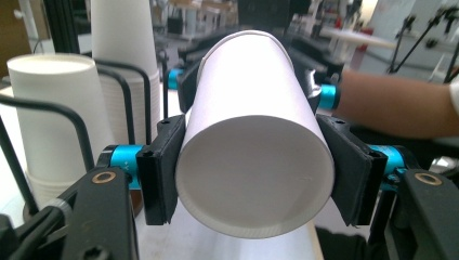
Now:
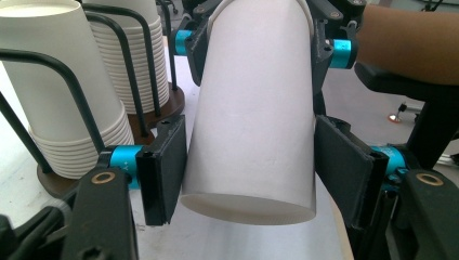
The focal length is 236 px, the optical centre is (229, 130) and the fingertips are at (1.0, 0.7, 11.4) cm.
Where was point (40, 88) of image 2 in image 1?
[47, 132]
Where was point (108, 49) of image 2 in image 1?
[112, 97]
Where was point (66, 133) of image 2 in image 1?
[63, 174]
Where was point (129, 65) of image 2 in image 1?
[129, 112]
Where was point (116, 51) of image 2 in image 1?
[118, 99]
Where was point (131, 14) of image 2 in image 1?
[135, 68]
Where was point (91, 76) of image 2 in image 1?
[95, 122]
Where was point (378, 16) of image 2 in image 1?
[348, 80]
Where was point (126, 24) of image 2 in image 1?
[130, 77]
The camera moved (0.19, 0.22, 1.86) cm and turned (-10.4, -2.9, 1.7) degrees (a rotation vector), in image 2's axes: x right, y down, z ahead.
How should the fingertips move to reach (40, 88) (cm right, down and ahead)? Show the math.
Same point in image 1: (47, 132)
Lens distortion: small
With the camera's turn undone = (47, 132) rotated by (10.4, 2.9, -1.7) degrees = (63, 95)
Parallax in x = 63 - 40 = 23 px
Pixels from centre = 63 - 229 = -166 px
Depth = (focal length * move right - pixels from centre * move ahead) / parallax = (236 * 0.19 - (-166) * 1.86) / 23 = (44.84 - (-308.76)) / 23 = 353.6 / 23 = 15.4 cm
Right of the camera ~ -12.5 cm
Down from the camera ~ -2.8 cm
From the fingertips = (right, down, depth) - fingertips = (-12.5, -2.8, 15.4) - (1.0, 0.7, 11.4) = (-13.5, -3.5, 4.0) cm
Would closing now pinch that exact spot? no
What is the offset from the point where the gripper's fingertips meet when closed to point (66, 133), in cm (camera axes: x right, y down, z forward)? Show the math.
Same point in image 1: (63, 174)
Lens distortion: small
With the camera's turn undone = (63, 174) rotated by (10.4, 2.9, -1.7) degrees = (84, 134)
Parallax in x = 84 - 66 = 18 px
Pixels from centre = 84 - 229 = -145 px
Depth = (focal length * move right - pixels from centre * move ahead) / parallax = (236 * 0.19 - (-145) * 1.86) / 18 = (44.84 - (-269.7)) / 18 = 314.54 / 18 = 17.5 cm
Right of the camera = (x - centre x) * depth / focal length = (66 - 229) * 17.5 / 236 = -12.1 cm
Down from the camera = (y - centre y) * depth / focal length = (133 - 130) * 17.5 / 236 = 0.2 cm
From the fingertips = (right, down, depth) - fingertips = (-12.1, 0.2, 17.5) - (1.0, 0.7, 11.4) = (-13.1, -0.5, 6.1) cm
Would closing now pinch that exact spot? no
